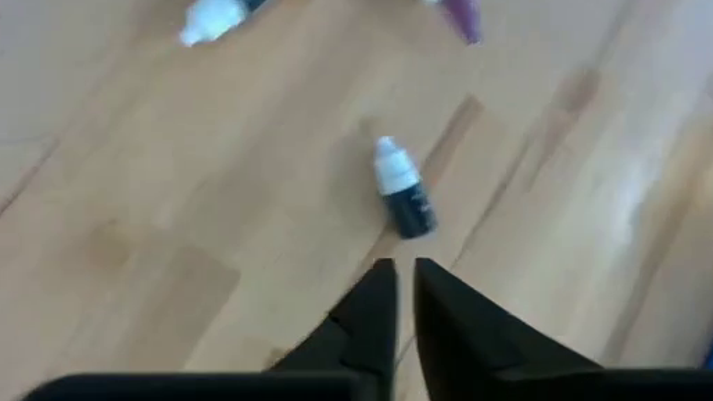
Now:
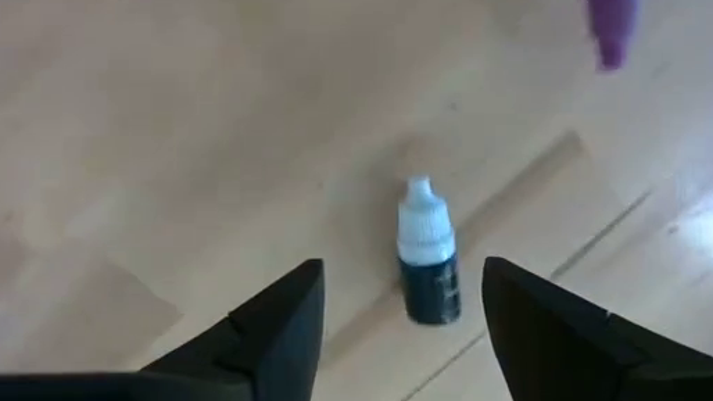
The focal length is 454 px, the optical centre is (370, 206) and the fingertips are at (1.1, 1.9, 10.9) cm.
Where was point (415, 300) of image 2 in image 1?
[401, 221]
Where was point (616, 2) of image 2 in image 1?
[460, 1]
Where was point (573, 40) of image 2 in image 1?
[446, 37]
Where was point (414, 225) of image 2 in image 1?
[385, 165]
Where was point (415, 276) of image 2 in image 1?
[395, 203]
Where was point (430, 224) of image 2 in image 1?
[397, 160]
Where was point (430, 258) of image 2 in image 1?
[403, 184]
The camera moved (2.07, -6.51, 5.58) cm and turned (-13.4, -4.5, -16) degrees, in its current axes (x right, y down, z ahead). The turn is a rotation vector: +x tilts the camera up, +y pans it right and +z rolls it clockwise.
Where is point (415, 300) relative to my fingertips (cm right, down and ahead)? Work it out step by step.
In image 1: (401, 221)
Lens distortion: small
Without the rotation = (401, 221) rotated by (13.4, 4.5, 16) degrees = (447, 128)
Disparity in y = 128 − 300 = -172 px
Pixels from centre = 128 − 206 = -78 px
Depth = (focal length × move down − pixels from centre × move ahead) / disparity = (454 × (-6.51) − (-78) × 5.58) / (-172) = (-2955.54 − (-435.24)) / (-172) = -2520.3 / (-172) = 14.7 cm
Right of the camera = (x − centre x) × depth / focal length = (415 − 370) × 14.7 / 454 = 1.5 cm
Down from the camera = (y − centre y) × depth / focal length = (300 − 206) × 14.7 / 454 = 3.0 cm
Offset = (right, down, depth) − fingertips = (1.5, 3.0, 14.7) − (1.1, 1.9, 10.9) = (0.4, 1.1, 3.8) cm
Between the fingers? no
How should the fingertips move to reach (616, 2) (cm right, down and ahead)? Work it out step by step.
In image 1: (460, 1)
Lens distortion: small
Without the rotation = (460, 1) rotated by (13.4, 4.5, 16) degrees = (593, -105)
Disparity in y = -105 − 2 = -107 px
Pixels from centre = -105 − 206 = -311 px
Depth = (focal length × move down − pixels from centre × move ahead) / disparity = (454 × (-6.51) − (-311) × 5.58) / (-107) = (-2955.54 − (-1735.38)) / (-107) = -1220.16 / (-107) = 11.4 cm
Right of the camera = (x − centre x) × depth / focal length = (616 − 370) × 11.4 / 454 = 6.2 cm
Down from the camera = (y − centre y) × depth / focal length = (2 − 206) × 11.4 / 454 = -5.1 cm
Offset = (right, down, depth) − fingertips = (6.2, -5.1, 11.4) − (1.1, 1.9, 10.9) = (5.1, -7.0, 0.5) cm
Between the fingers? no
